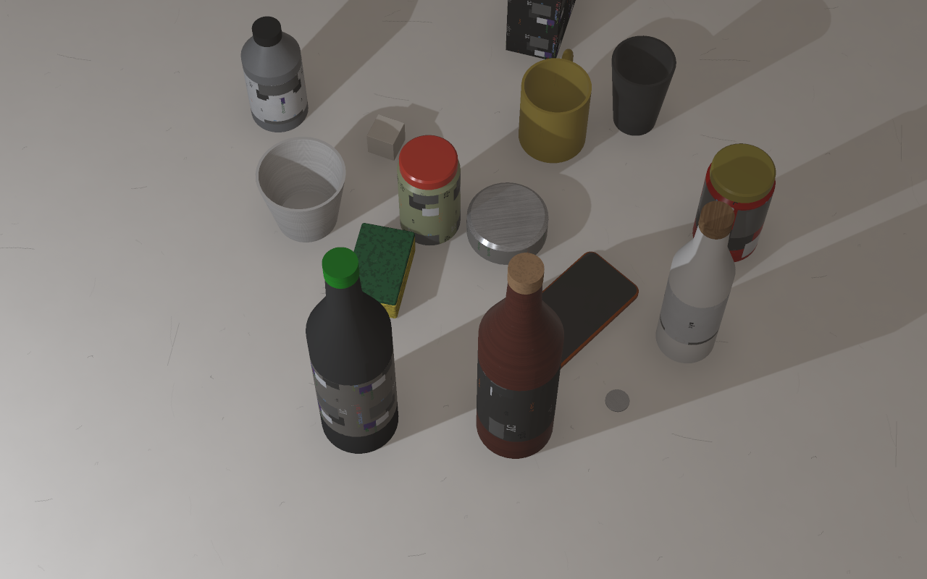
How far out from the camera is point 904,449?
1.535 metres

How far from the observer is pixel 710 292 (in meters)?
1.458

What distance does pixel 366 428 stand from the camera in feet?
4.862

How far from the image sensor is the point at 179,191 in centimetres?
168.2

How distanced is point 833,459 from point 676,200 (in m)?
0.329

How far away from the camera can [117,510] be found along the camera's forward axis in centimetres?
150.1

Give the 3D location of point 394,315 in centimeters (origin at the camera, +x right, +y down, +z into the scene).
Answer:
(-7.0, 2.6, 159.7)

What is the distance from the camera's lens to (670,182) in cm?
168.9

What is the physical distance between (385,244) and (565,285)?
7.45 inches

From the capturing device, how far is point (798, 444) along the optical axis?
1.537 m

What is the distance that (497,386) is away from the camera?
1.403 meters

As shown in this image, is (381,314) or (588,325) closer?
(381,314)

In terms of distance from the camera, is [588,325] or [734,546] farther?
[588,325]

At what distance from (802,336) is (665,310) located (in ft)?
0.537

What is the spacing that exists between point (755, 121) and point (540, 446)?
0.466 meters

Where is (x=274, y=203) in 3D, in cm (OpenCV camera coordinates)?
(-18.9, -8.6, 157.8)

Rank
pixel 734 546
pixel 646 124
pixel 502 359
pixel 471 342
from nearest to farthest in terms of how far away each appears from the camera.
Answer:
pixel 502 359 → pixel 734 546 → pixel 471 342 → pixel 646 124
